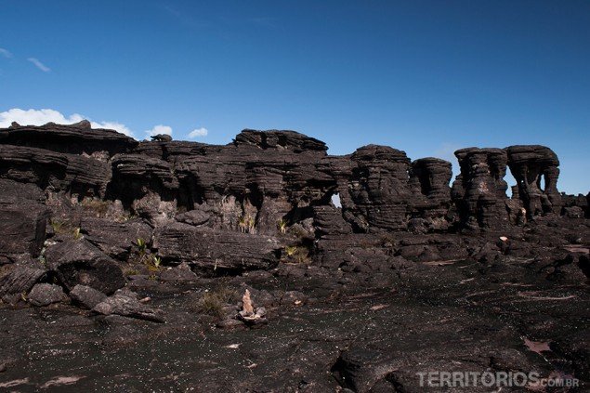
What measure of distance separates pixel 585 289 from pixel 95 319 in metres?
18.0

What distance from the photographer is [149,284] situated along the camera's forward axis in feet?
56.5

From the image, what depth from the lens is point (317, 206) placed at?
92.2 ft

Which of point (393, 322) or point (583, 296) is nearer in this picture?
point (393, 322)

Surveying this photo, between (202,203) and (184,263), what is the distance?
8593mm

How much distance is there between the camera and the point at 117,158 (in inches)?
1017

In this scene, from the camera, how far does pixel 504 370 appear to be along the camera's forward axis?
8.26m

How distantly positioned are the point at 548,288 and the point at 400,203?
14.8 m

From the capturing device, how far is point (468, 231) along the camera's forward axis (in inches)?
1253

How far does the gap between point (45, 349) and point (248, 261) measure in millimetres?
11007

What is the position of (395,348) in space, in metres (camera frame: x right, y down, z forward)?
(2.44, 3.71, 9.44)

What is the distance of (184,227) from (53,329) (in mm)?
10609

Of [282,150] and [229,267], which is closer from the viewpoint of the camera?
[229,267]

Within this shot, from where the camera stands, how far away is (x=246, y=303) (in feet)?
40.9

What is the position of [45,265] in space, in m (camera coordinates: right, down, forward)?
(-10.05, 2.77, 15.66)

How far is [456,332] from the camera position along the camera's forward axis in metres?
10.5

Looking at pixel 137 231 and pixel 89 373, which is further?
pixel 137 231

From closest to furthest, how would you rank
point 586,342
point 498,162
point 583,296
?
point 586,342 < point 583,296 < point 498,162

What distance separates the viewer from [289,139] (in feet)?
108

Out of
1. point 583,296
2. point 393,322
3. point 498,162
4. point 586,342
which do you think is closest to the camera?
point 586,342

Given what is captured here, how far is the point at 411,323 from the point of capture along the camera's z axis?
11.4m

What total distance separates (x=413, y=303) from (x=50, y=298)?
12953 mm

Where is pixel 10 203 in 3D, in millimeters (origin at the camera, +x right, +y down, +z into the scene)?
(-13387, 350, 18266)
